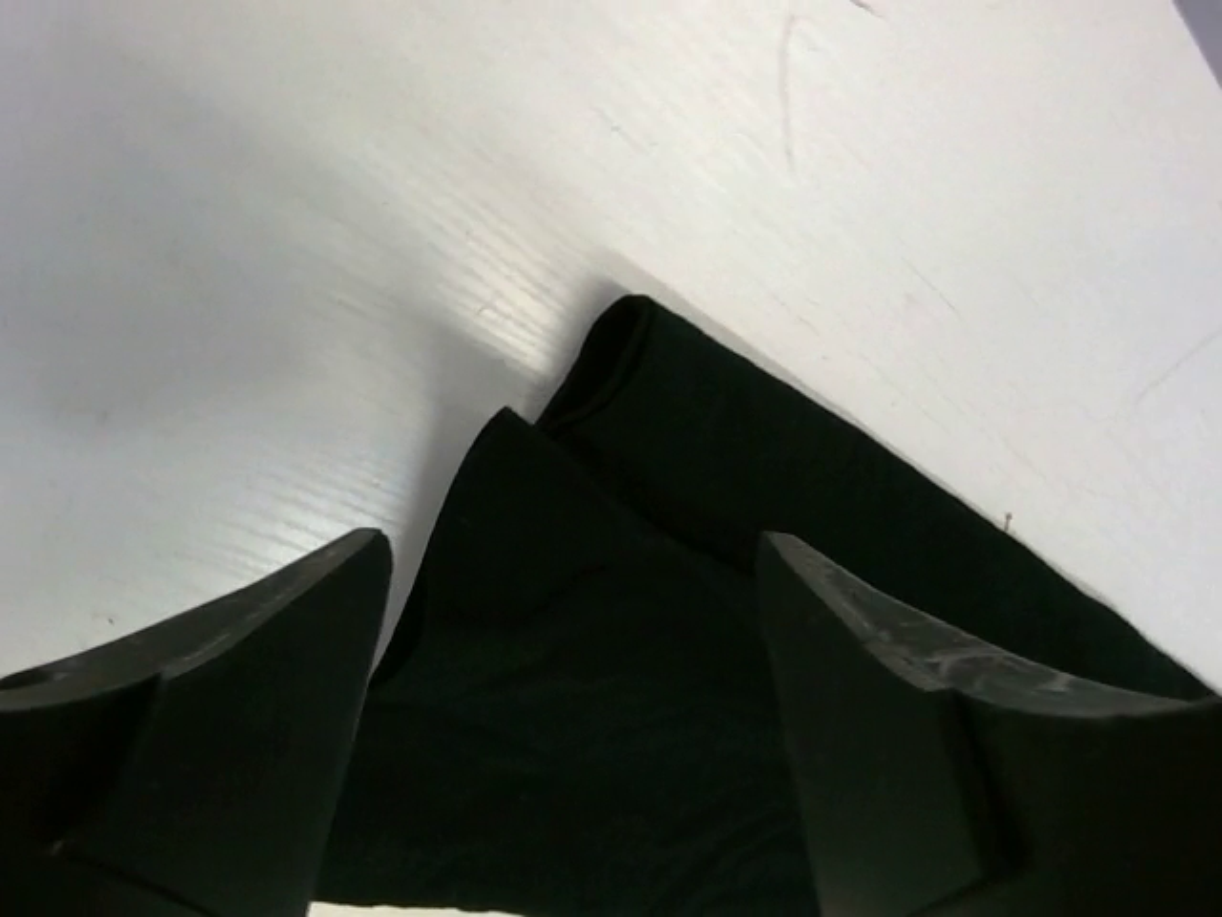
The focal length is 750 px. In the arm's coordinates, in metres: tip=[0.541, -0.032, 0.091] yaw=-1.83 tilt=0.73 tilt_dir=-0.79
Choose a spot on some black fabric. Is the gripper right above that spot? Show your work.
Black fabric: pixel (569, 755)
Spot straight below the gripper: (486, 473)
Error right in the image ≈ 0.023 m
Error up in the image ≈ -0.097 m
Image right, in the arm's axes = (cos(yaw), sin(yaw)) = (cos(-1.83), sin(-1.83)) = (-0.256, -0.967)
Image up, in the arm's axes = (-sin(yaw), cos(yaw)) = (0.967, -0.256)
Move = error right × image right + error up × image up = 0.023 × (-0.256, -0.967) + (-0.097) × (0.967, -0.256) = (-0.100, 0.003) m
Target = tip + move = (0.541, -0.032) + (-0.100, 0.003) = (0.441, -0.029) m
Length of the move = √((-0.100)² + 0.003²) = 0.100 m
Lined up (within 0.02 m)? 0.100 ≥ 0.02, so no
